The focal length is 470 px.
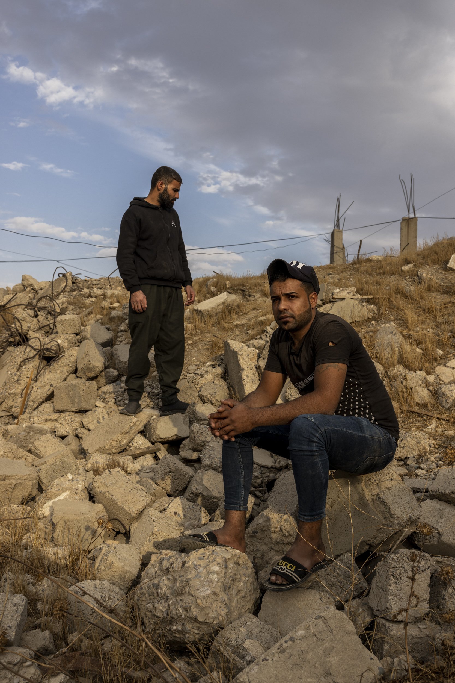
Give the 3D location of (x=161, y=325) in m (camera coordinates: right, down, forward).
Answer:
(-0.76, -0.19, 5.41)

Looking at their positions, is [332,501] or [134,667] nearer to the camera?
[134,667]

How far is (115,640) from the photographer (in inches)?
91.8

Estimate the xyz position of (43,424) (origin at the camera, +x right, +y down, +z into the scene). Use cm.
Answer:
(-226, 103, 573)

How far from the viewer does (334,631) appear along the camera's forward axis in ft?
6.33

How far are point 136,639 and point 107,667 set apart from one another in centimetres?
18

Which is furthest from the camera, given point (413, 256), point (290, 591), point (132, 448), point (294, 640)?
point (413, 256)

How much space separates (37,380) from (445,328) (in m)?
5.67

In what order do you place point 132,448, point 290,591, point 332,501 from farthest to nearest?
point 132,448
point 332,501
point 290,591

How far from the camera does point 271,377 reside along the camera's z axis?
10.6 ft

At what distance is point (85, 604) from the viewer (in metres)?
2.57

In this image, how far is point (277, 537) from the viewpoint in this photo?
2963 millimetres

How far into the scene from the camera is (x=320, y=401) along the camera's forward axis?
2646 mm

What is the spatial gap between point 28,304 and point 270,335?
4461 mm

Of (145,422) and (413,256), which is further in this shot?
(413,256)

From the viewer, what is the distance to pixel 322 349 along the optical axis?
109 inches

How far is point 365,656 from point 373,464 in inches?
42.8

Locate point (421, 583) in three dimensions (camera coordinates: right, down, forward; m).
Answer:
(0.96, 1.19, 2.30)

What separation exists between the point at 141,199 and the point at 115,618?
416cm

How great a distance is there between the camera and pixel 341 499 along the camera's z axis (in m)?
3.03

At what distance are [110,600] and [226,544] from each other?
0.72m

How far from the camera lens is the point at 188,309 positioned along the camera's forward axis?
27.2ft

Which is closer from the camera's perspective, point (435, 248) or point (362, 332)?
point (362, 332)
